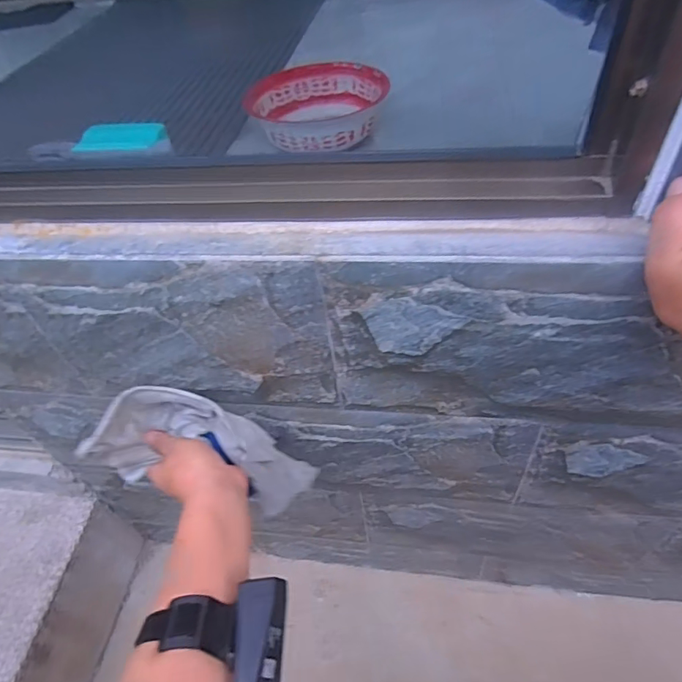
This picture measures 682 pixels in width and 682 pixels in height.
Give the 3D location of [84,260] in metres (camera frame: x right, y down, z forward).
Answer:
(-0.204, -0.064, 0.387)

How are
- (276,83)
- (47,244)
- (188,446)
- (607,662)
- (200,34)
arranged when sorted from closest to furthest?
(47,244), (188,446), (607,662), (276,83), (200,34)

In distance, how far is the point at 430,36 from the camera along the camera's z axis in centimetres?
211.2

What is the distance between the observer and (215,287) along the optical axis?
1.272ft

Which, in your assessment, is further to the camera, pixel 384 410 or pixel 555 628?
pixel 555 628

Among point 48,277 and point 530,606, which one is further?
point 530,606

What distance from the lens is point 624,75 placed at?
301 millimetres

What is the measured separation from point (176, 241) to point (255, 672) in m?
0.32

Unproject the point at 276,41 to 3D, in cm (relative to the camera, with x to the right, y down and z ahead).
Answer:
(-23.8, -111.6, 180.8)

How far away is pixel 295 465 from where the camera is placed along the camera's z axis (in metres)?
0.56

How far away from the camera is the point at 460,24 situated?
6.681ft

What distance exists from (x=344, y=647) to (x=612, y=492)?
494 millimetres

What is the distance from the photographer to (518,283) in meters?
0.35

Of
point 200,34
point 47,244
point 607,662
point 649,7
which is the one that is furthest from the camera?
point 200,34

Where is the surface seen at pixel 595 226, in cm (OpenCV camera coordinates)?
(18.2, -8.2, 34.7)

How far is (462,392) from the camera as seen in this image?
0.45 meters

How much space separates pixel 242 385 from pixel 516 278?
0.28 m

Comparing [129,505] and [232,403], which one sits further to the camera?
[129,505]

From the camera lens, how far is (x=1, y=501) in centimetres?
78.1

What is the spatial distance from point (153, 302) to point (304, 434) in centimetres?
22.3

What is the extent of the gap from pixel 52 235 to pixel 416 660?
30.57 inches

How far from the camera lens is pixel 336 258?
356 mm

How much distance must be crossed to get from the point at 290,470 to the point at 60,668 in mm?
481
